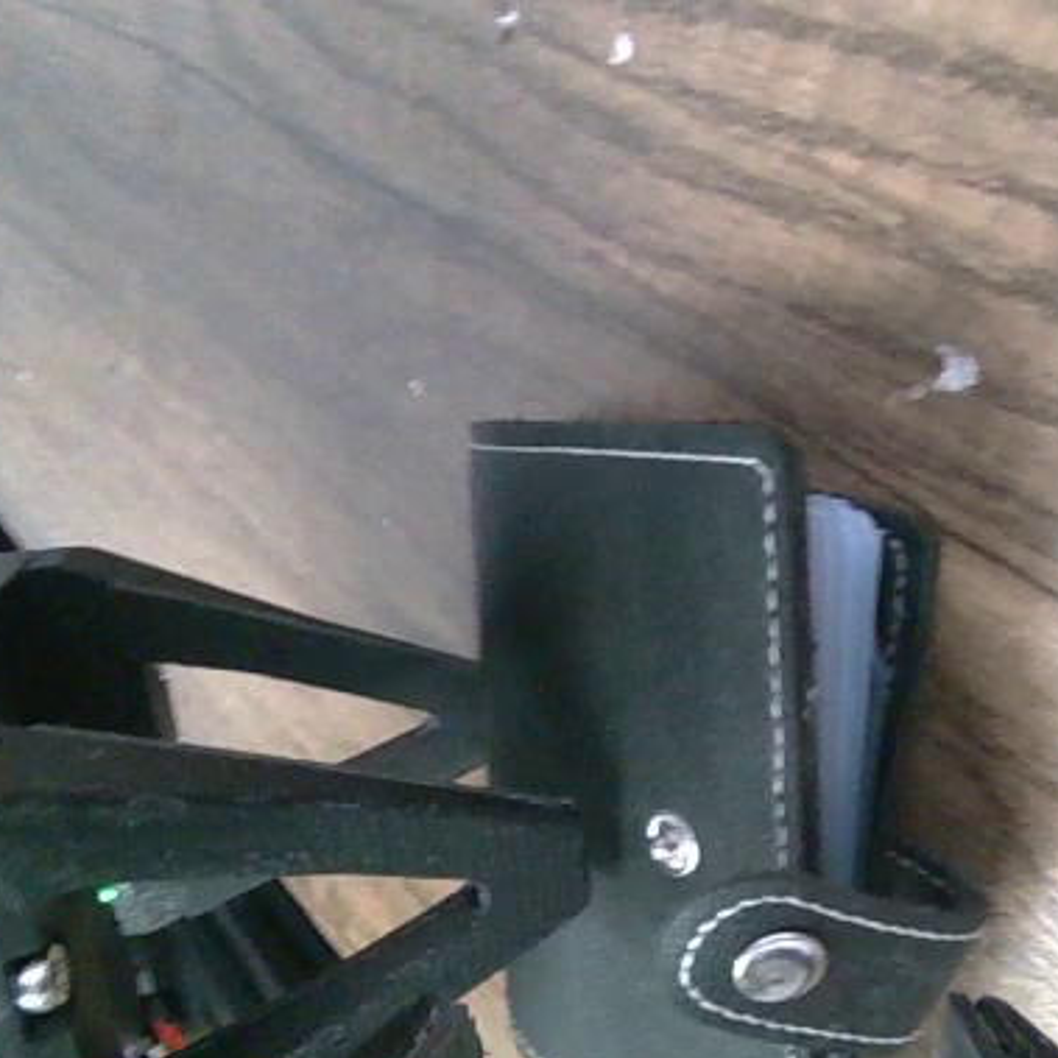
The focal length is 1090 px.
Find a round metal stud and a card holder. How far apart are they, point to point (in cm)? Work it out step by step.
Round metal stud: pixel (780, 964), depth ≈ 11.5 cm
Card holder: pixel (643, 573), depth ≈ 13.0 cm
Offset in the image plane ≈ 4.5 cm
Depth offset = 13.0 − 11.5 = 1.5 cm
Distance = √(offset in the image plane² + depth offset²) = √(4.5² + 1.5²) = 4.7 cm
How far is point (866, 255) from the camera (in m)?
0.129
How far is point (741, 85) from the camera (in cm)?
13.6
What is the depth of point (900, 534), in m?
0.131
